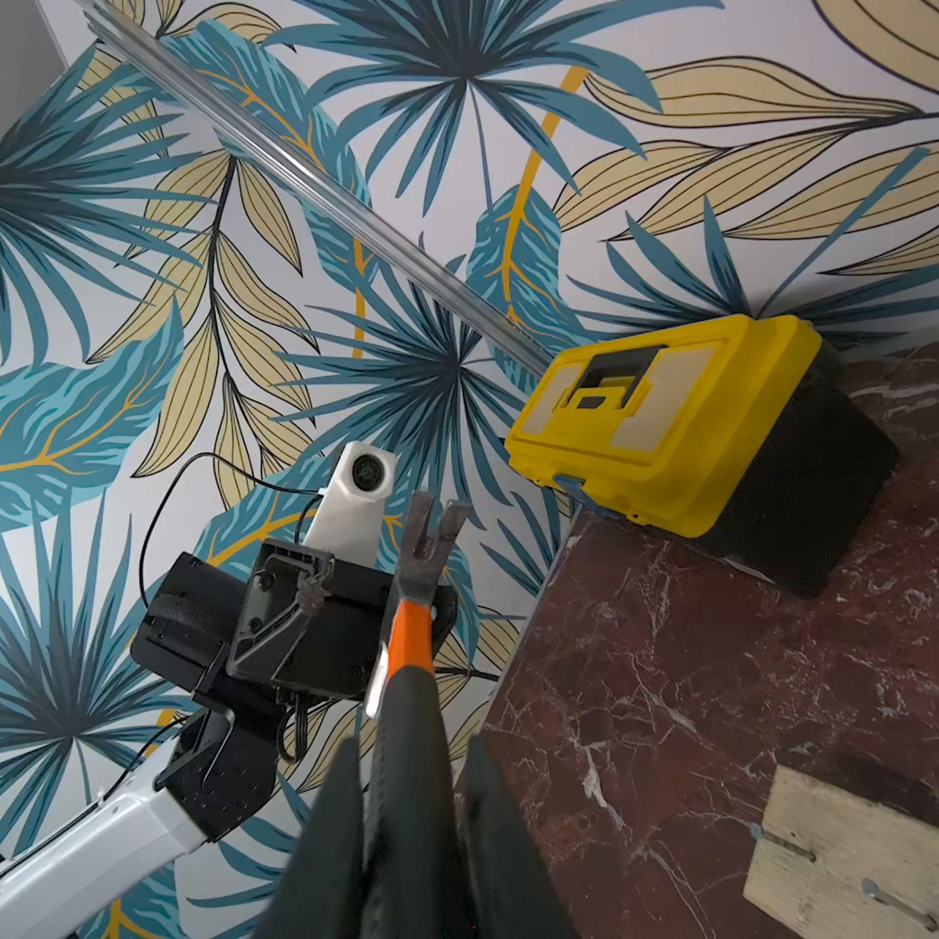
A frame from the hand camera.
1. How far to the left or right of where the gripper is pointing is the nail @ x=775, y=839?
right 0.227 metres
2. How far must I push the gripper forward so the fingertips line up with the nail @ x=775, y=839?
0.136 metres
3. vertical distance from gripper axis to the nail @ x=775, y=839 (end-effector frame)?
down 0.256 metres
